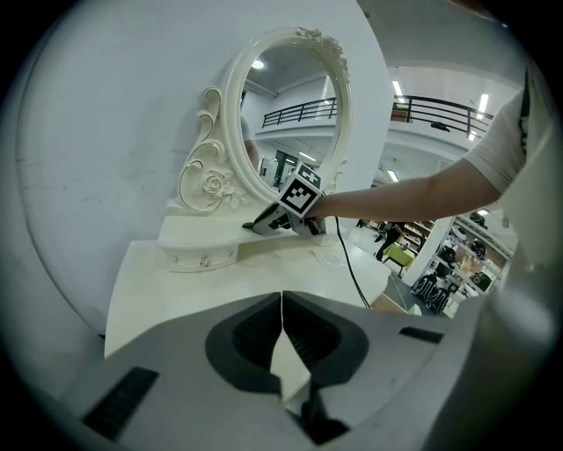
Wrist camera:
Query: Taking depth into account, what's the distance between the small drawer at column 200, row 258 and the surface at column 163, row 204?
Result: Approximately 208 millimeters.
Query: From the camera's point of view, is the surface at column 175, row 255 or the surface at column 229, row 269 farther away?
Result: The surface at column 229, row 269.
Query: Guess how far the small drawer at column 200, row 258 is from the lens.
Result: Approximately 263 millimeters.
